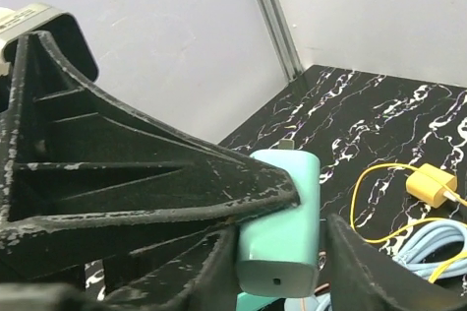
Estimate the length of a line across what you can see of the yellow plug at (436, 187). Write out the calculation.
True span ~ 5.5 cm
Edges: (411, 175), (454, 196)
Apparent span = sqrt((454 - 411)**2 + (196 - 175)**2) = 48 px
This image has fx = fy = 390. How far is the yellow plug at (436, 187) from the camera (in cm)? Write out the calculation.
Depth = focal length * true span / apparent span = 390 * 5.5 / 48 = 44.7 cm
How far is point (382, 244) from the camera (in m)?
0.45
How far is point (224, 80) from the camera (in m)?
0.76
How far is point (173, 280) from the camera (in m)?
0.09
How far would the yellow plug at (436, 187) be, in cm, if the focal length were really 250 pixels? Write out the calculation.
Depth = focal length * true span / apparent span = 250 * 5.5 / 48 = 28.6 cm
